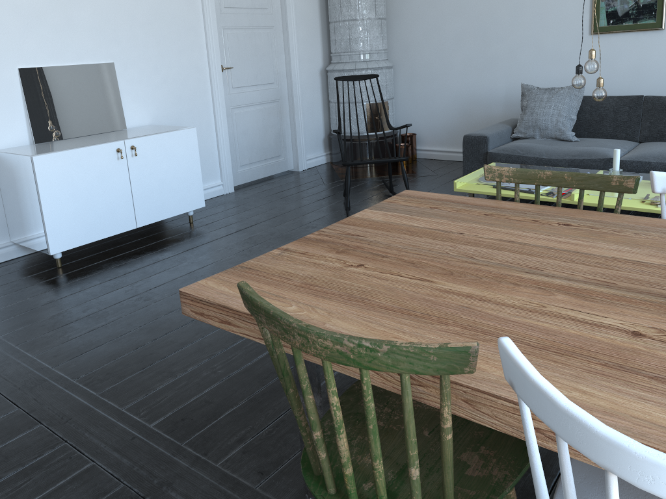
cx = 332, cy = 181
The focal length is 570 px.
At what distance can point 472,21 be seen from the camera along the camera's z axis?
5.64m

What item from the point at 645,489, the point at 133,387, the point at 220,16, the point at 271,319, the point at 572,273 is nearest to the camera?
the point at 645,489

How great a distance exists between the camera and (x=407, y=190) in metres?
2.07

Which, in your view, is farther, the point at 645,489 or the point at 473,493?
the point at 473,493

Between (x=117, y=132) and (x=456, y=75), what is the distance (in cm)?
500

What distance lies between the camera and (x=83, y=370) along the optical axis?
2.37 meters

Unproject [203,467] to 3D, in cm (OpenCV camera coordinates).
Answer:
(-40, 88, 177)

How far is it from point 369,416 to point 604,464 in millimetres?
362

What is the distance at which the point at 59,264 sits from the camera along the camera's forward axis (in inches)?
142

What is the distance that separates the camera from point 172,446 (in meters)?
1.87

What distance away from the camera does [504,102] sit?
221 inches

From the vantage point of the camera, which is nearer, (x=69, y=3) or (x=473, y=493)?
(x=473, y=493)

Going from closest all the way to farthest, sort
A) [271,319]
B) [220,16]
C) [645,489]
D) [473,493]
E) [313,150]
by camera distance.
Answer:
[645,489], [271,319], [473,493], [220,16], [313,150]

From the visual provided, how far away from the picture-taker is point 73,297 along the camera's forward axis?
3.13 metres

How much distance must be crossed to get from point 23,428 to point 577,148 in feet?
12.9

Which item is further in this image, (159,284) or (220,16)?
(220,16)

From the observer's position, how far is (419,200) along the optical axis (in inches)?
76.2

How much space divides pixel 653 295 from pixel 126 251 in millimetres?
3372

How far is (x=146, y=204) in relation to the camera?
3978mm

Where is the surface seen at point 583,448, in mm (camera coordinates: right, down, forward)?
(281, 300, 643)

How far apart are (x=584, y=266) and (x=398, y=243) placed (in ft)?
1.52

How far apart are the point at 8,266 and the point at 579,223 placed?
3506mm

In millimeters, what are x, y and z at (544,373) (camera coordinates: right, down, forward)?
(331, 301, 898)
